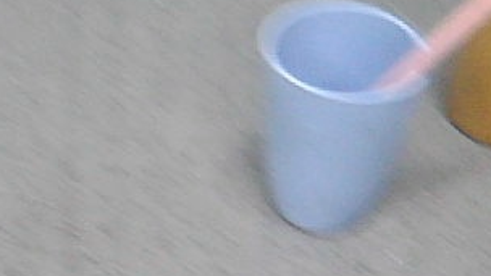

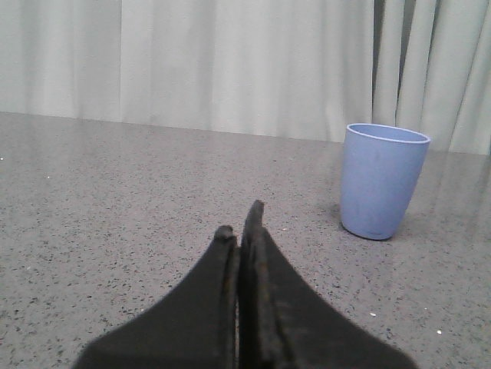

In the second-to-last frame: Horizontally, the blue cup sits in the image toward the right.
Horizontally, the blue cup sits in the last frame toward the right.
